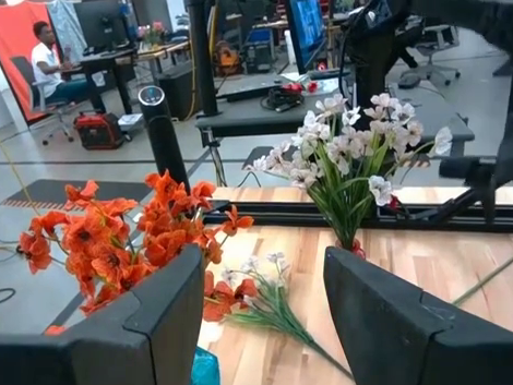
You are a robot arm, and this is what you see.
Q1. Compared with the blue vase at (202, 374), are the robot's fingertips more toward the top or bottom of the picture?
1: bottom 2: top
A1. 2

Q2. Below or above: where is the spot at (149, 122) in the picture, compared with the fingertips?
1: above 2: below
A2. 1

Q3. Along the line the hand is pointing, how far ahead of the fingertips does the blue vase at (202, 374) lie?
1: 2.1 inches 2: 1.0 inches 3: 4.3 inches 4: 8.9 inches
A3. 4

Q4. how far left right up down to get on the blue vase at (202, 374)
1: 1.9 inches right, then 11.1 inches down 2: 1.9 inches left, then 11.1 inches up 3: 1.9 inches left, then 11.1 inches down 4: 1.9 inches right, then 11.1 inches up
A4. 3

